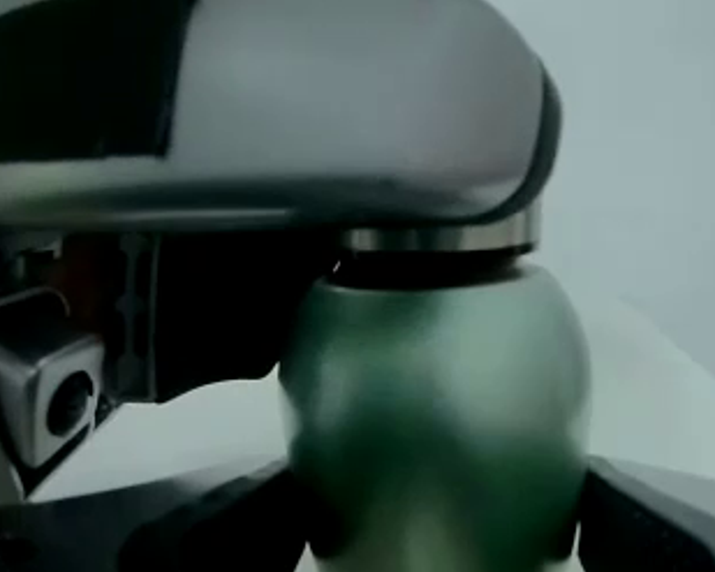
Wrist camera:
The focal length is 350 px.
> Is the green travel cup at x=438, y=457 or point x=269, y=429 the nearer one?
the green travel cup at x=438, y=457
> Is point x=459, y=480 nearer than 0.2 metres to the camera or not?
yes
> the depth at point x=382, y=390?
0.067 metres
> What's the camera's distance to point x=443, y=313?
0.066 metres
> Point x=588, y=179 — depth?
0.496 metres
